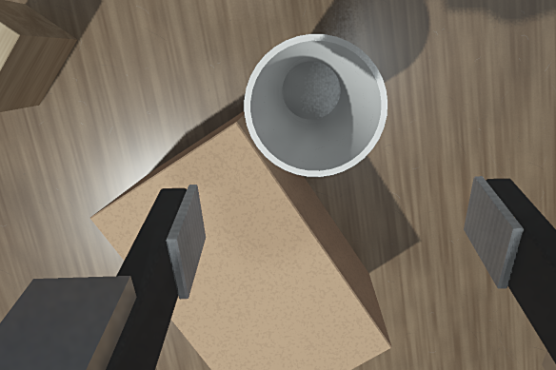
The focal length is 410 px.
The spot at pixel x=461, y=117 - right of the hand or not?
Yes
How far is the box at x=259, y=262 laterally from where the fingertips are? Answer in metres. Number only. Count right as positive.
-0.032
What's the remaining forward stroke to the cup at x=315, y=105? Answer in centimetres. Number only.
19.0
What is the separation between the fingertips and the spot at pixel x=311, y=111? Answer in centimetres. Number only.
19.6
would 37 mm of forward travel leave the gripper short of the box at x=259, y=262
Yes
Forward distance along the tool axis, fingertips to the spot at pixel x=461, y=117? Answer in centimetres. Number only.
18.9
